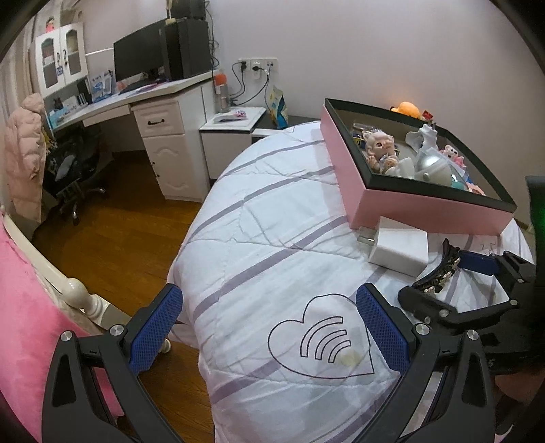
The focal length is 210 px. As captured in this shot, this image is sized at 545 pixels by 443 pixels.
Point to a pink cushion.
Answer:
(24, 307)

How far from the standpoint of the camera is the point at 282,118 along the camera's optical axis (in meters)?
1.03

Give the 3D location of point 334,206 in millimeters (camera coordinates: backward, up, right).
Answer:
(-195, 18, 65)

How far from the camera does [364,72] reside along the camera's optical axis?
0.91 metres

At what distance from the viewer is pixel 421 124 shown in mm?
287

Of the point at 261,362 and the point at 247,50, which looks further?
the point at 247,50

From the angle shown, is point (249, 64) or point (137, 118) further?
point (249, 64)

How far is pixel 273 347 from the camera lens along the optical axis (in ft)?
0.36

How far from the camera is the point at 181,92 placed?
0.80 meters

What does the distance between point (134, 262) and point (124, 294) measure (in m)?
0.19

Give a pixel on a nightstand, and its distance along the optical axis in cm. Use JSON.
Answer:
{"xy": [232, 126], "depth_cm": 101.6}

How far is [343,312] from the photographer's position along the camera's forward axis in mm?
125

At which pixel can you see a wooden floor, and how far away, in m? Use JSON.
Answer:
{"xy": [129, 232], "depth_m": 1.093}

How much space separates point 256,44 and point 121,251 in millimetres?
1462

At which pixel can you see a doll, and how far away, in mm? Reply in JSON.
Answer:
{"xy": [378, 147], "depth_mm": 217}

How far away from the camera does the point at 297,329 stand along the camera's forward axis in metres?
0.12

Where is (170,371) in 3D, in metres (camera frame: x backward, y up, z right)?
(-0.613, -0.581, -0.384)

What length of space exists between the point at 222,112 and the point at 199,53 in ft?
1.40

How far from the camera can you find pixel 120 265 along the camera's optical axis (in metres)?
0.93

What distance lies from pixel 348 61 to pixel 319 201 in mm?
1234

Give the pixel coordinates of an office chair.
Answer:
(72,170)

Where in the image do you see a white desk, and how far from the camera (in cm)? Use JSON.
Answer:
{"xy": [150, 99], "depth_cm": 77.6}

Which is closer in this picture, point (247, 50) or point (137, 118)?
point (137, 118)
